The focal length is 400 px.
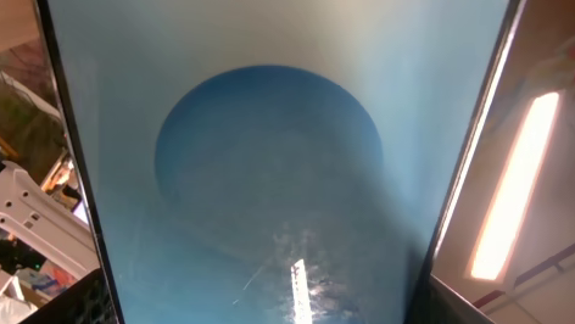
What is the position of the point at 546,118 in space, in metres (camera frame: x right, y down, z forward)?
(1.517, -0.256, 2.394)

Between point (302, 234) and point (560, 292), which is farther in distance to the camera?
point (560, 292)

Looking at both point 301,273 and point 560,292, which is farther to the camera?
point 560,292

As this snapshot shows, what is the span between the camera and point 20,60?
7.192 feet

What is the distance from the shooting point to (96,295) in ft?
0.258

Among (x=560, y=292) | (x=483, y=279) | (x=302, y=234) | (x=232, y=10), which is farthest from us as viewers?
(x=483, y=279)

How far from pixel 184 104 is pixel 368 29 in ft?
0.104

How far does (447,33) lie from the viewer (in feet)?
0.202

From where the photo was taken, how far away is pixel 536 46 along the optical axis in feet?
2.868

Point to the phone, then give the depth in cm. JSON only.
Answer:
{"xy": [274, 112], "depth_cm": 6.7}

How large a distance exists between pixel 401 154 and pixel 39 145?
7.702 feet

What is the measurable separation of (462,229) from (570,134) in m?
0.818

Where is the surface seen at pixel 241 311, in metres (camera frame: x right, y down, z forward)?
(-0.010, 0.034, 0.090)

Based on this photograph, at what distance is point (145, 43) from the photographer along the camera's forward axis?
2.36 inches

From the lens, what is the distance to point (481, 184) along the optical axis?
8.395ft

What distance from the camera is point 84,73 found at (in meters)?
0.062

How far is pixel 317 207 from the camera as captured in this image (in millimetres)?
77

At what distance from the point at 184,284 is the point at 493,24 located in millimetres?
76
